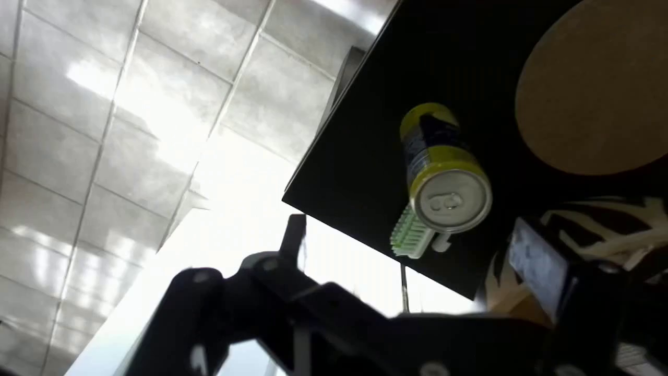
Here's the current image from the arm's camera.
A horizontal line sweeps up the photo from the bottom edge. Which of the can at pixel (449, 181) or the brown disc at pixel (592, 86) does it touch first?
The can
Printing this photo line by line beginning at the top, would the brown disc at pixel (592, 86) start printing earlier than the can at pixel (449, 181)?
Yes
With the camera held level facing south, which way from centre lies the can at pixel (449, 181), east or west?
West
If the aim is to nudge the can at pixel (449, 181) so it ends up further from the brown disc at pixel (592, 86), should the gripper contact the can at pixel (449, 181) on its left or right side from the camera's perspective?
Right
